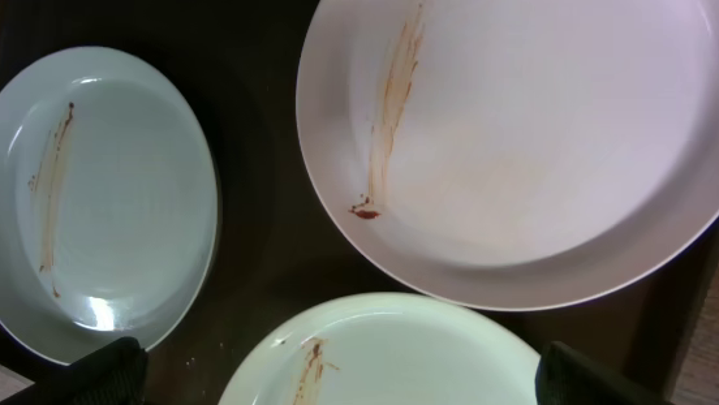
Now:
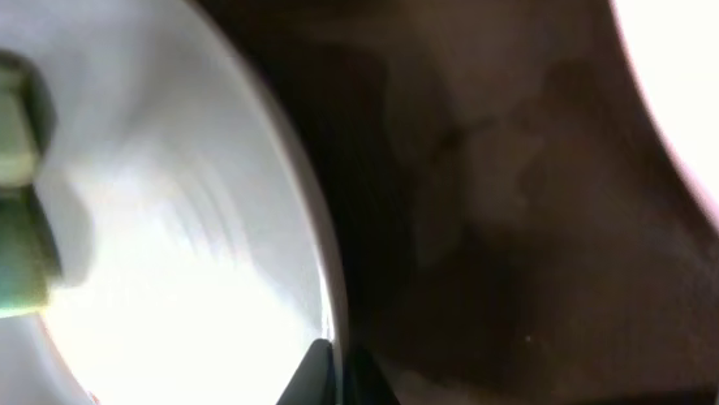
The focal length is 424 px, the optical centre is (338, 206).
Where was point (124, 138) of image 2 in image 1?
[122, 132]
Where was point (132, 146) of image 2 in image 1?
[126, 137]
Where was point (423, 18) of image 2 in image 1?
[268, 118]
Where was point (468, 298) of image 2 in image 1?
[266, 221]
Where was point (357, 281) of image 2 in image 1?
[225, 212]
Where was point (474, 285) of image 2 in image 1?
[269, 216]
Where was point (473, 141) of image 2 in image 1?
[277, 163]
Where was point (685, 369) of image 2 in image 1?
[326, 247]
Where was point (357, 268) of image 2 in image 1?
[226, 207]
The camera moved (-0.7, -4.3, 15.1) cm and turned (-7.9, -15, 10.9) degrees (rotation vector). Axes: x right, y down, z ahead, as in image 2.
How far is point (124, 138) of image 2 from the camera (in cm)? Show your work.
Match in image 1: (122, 132)
Lens distortion: small
Corrected for the turn = (122, 132) rotated by (7.9, 15, -10.9) degrees = (229, 110)
Shift in x = 229 - 124 = 105 px
Pixels from centre = 229 - 338 = -109 px
Depth = (focal length * move right - pixels from centre * move ahead) / shift = (424 * (-0.7) - (-109) * 15.1) / 105 = (-296.8 - (-1645.9)) / 105 = 1349.1 / 105 = 12.8 cm
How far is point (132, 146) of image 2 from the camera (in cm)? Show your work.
Match in image 1: (126, 137)
Lens distortion: small
Corrected for the turn = (126, 137) rotated by (7.9, 15, -10.9) degrees = (234, 114)
Shift in x = 234 - 132 = 102 px
Pixels from centre = 234 - 338 = -104 px
Depth = (focal length * move right - pixels from centre * move ahead) / shift = (424 * (-0.7) - (-104) * 15.1) / 102 = (-296.8 - (-1570.4)) / 102 = 1273.6 / 102 = 12.5 cm
